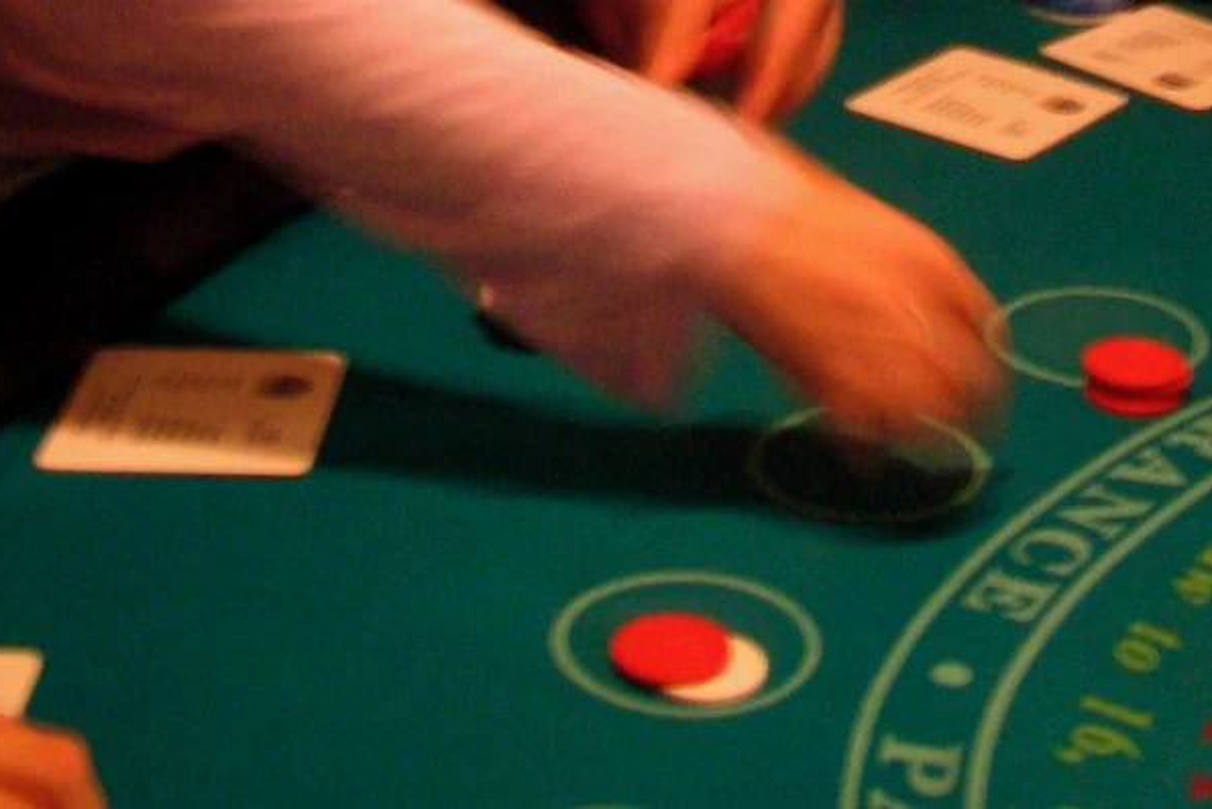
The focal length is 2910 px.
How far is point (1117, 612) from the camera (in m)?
0.982
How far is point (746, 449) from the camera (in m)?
1.060
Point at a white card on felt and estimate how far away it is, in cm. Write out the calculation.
Position in the image: (196, 412)
Opposite edges: (49, 426), (335, 400)
Apparent size = sqrt((335 - 49)^2 + (426 - 400)^2) = 287 px
Real size ≈ 10.3 cm
Depth = focal length * real size / apparent size = 2910 * 10.3 / 287 = 104.4 cm
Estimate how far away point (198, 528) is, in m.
0.999
